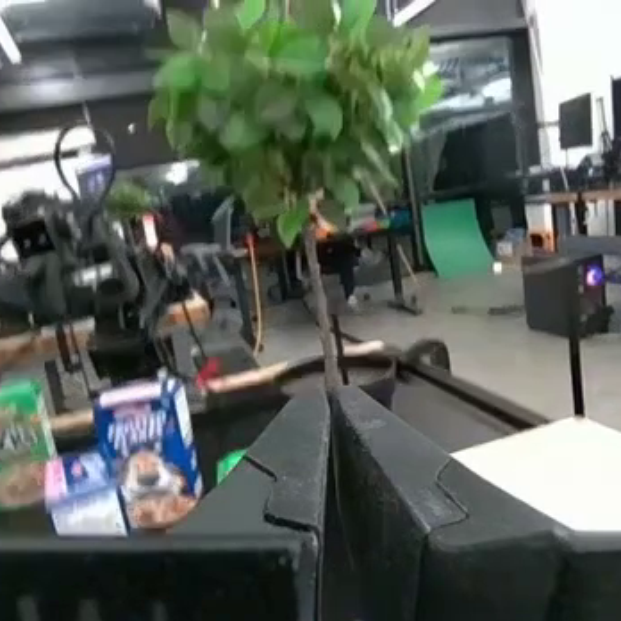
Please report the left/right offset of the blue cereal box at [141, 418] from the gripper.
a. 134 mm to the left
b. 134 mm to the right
a
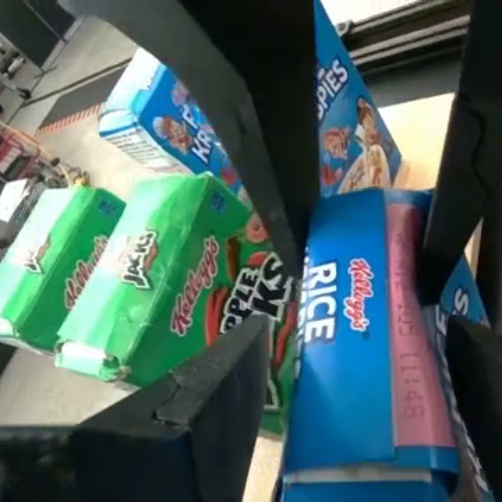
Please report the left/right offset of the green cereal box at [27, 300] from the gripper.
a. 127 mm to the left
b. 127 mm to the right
a
